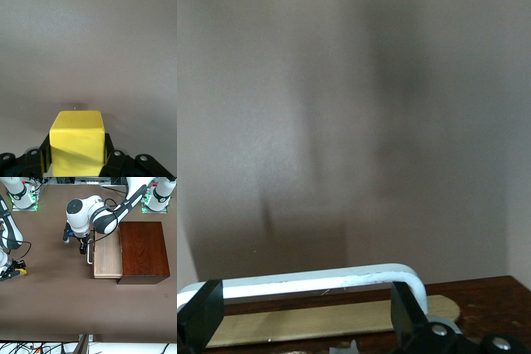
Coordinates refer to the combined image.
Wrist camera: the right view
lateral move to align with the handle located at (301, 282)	3 mm to the left
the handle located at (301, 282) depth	162 mm
